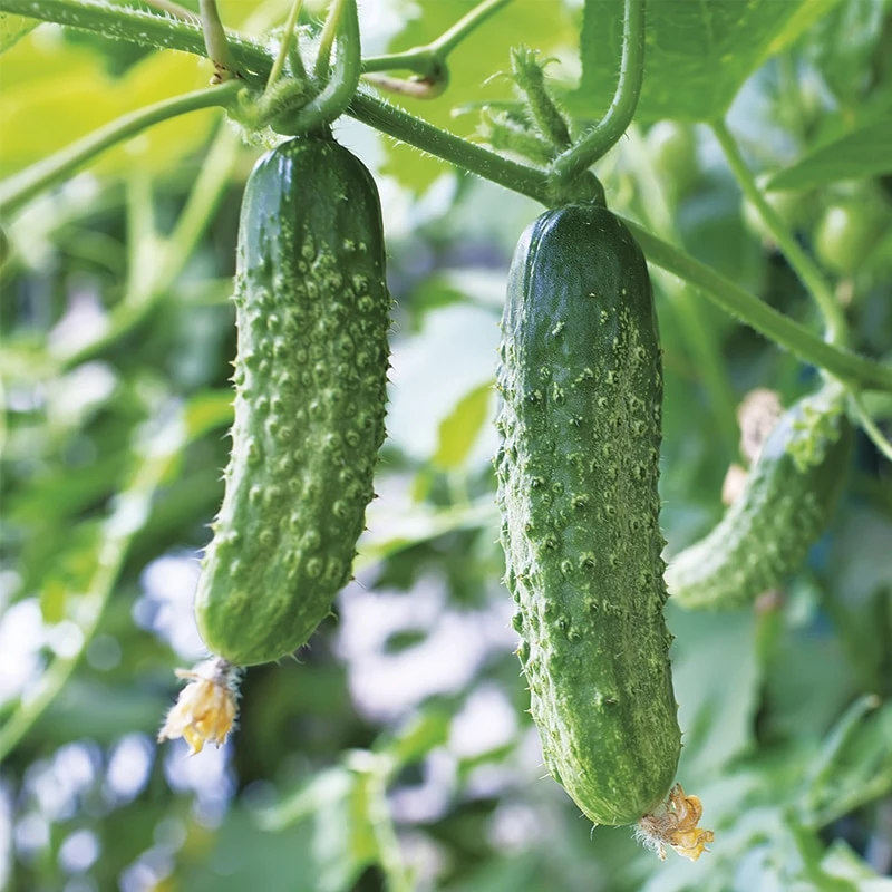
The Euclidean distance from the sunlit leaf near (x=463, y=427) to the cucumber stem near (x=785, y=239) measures 16.8 cm.
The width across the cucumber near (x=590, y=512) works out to 2.7 cm.
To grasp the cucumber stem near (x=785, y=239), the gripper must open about 0.4 cm.
